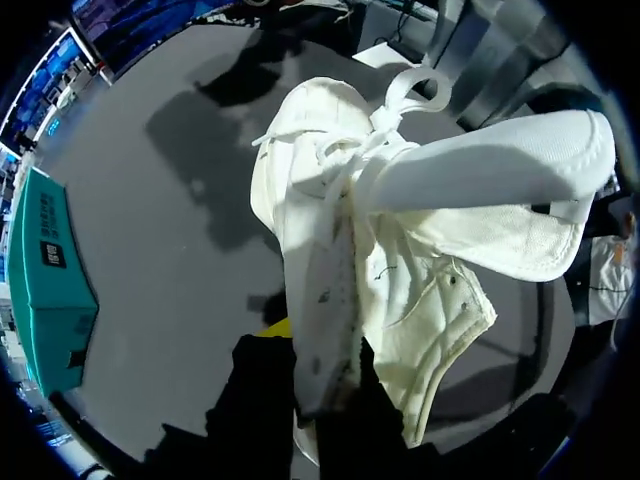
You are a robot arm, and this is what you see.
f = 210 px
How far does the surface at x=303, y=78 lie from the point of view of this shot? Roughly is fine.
26 cm from the camera.
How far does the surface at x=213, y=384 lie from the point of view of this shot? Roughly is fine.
18 cm from the camera.
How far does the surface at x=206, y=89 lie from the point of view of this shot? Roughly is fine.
26 cm from the camera.
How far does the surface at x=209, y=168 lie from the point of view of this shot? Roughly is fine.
23 cm from the camera.
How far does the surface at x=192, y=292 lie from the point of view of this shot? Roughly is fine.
20 cm from the camera.
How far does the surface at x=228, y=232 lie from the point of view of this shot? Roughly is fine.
22 cm from the camera.
